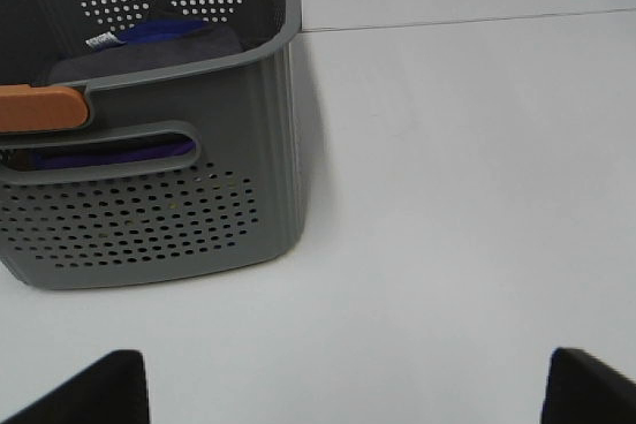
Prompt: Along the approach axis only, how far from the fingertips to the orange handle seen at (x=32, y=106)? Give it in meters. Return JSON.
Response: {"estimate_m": 0.189}

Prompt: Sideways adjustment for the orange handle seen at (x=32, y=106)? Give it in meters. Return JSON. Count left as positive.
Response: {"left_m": 0.153}

